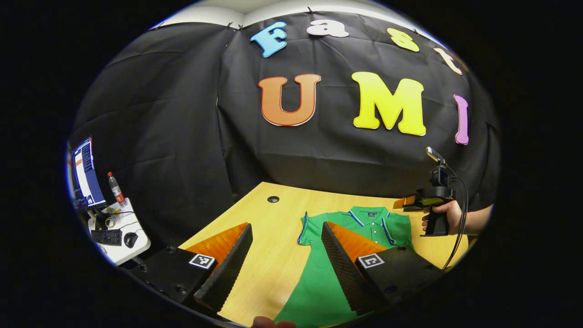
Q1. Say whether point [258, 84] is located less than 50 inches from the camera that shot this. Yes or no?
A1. Yes.

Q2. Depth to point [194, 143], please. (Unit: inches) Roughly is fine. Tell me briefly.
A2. 22 inches or so.

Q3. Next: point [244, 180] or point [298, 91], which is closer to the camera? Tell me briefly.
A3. Going with point [298, 91].

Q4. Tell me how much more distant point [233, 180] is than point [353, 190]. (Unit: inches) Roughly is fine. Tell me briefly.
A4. Approximately 7 inches.

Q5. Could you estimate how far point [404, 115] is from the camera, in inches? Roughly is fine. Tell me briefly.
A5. Maybe 17 inches.

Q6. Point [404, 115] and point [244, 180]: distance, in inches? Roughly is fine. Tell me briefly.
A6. Straight line: 35 inches.

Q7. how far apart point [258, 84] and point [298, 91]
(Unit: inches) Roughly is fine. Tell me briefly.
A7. Straight line: 8 inches.

